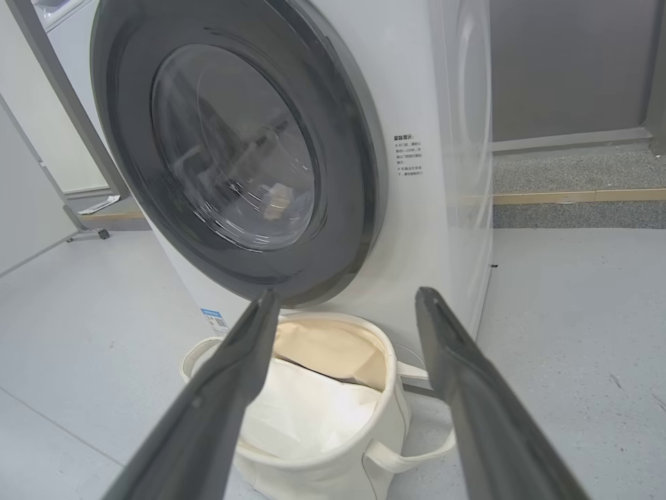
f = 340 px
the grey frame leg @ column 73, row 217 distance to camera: 205 cm
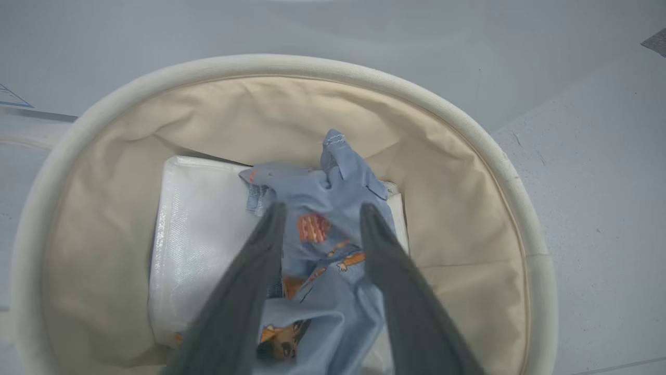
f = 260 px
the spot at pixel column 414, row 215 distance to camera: 23 cm
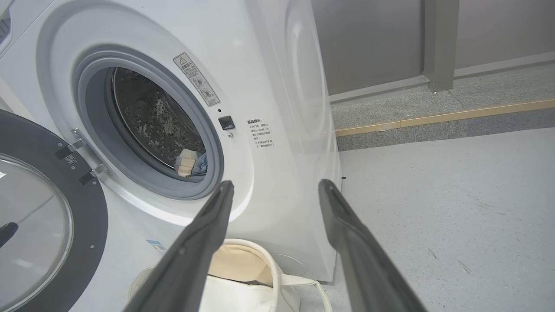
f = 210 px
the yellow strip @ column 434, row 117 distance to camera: 83 cm
